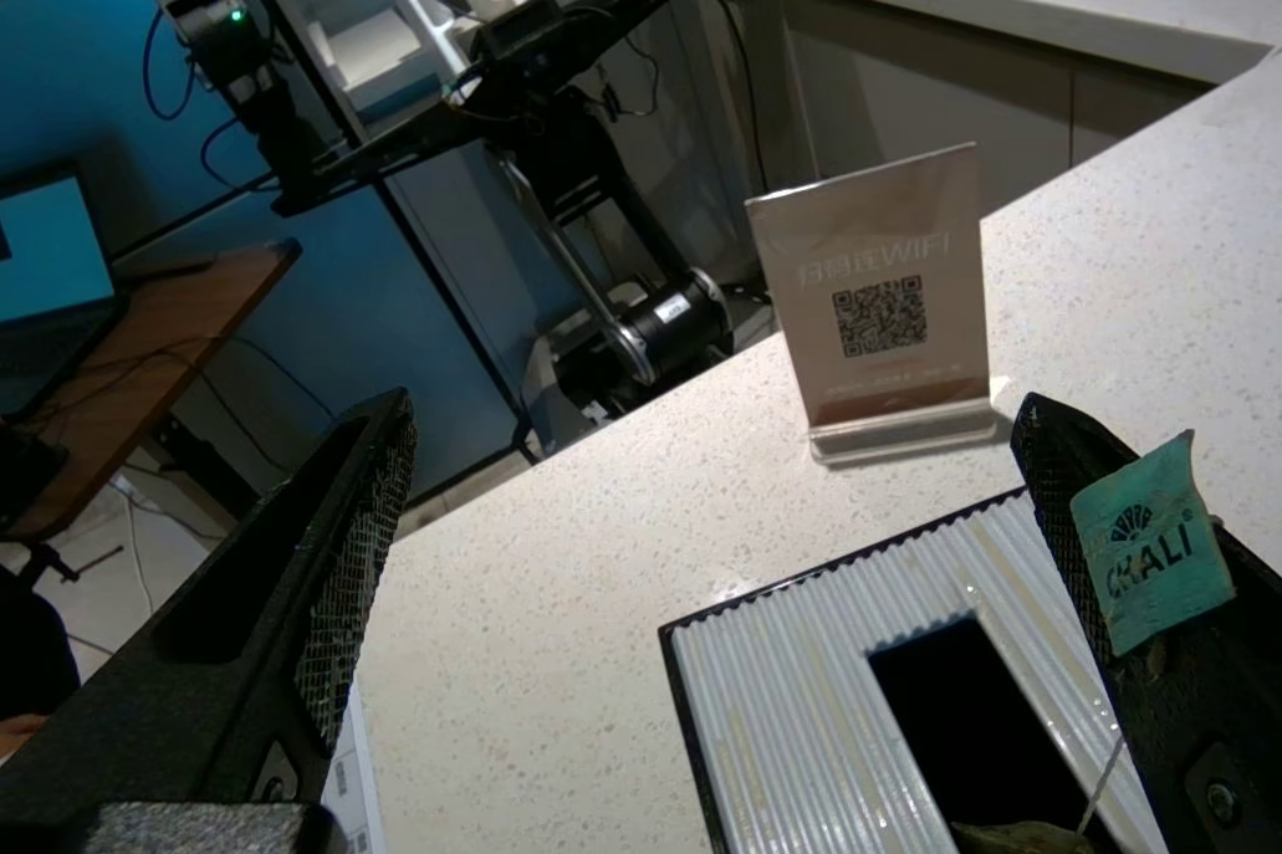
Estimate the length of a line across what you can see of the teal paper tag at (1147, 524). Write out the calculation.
Actual span ~ 1.9 cm
Opposite edges: (1129, 464), (1177, 624)
Span in the image = sqrt((1177 - 1129)**2 + (624 - 464)**2) = 167 px
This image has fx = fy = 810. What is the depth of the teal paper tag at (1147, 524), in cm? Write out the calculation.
Depth = focal length * actual span / span in the image = 810 * 1.9 / 167 = 9.2 cm
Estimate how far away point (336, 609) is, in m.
0.094
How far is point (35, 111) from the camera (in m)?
1.213
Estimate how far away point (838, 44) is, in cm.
116.9
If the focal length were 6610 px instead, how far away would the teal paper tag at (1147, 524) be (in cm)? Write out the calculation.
Depth = focal length * actual span / span in the image = 6610 * 1.9 / 167 = 75.2 cm
